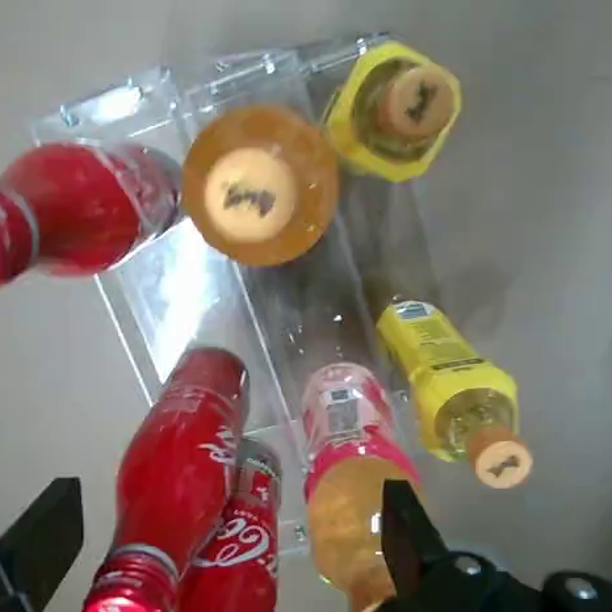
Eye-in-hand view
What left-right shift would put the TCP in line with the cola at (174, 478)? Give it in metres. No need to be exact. Left: 0.03 metres
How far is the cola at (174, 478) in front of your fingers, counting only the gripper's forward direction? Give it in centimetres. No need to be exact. Approx. 5 centimetres
